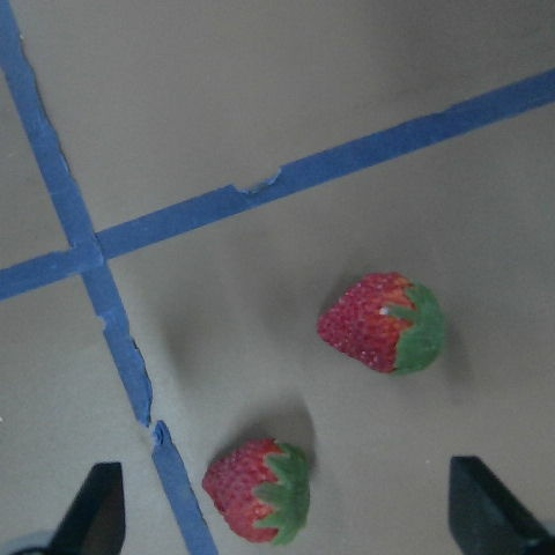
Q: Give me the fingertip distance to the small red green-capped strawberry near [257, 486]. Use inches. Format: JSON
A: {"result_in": 0.4}
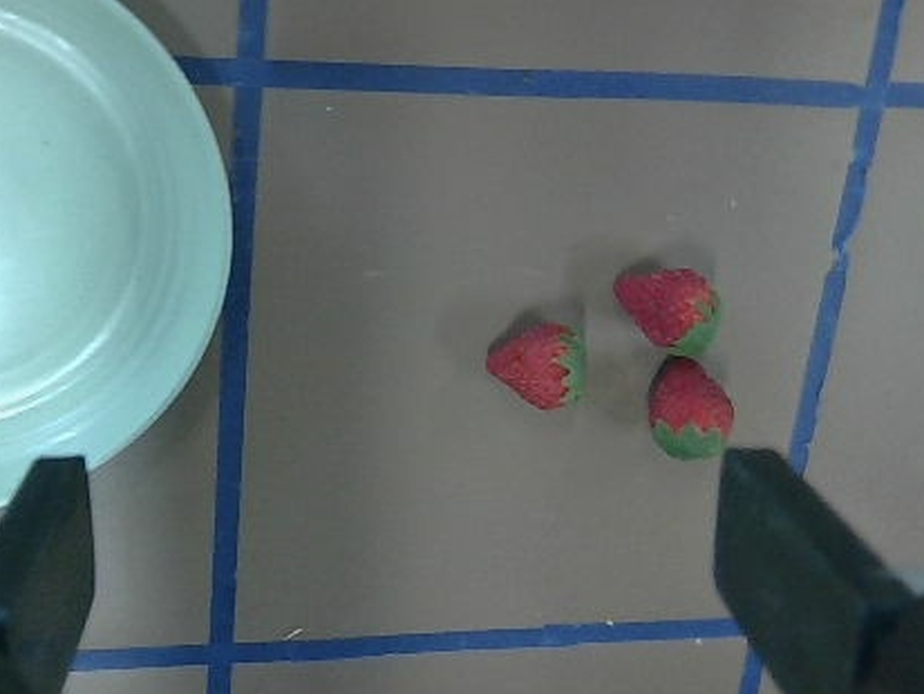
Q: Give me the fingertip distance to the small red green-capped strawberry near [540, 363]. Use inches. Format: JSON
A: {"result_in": 9.3}
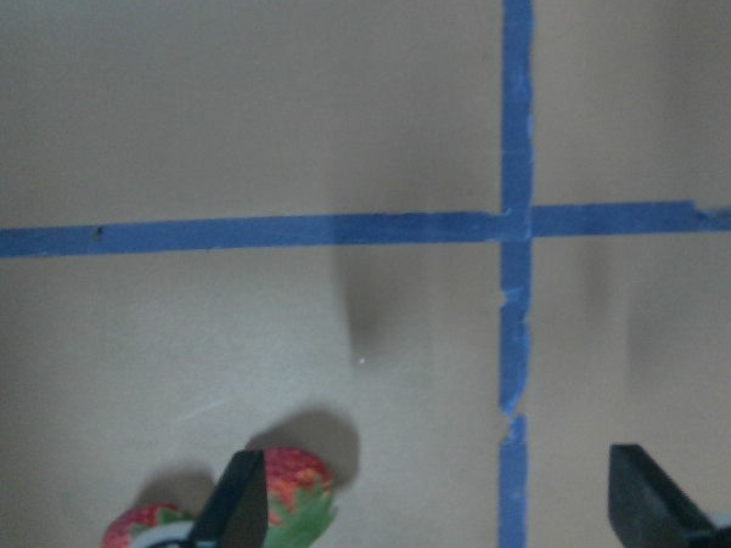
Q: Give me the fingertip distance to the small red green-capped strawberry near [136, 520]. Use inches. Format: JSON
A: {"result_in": 4.0}
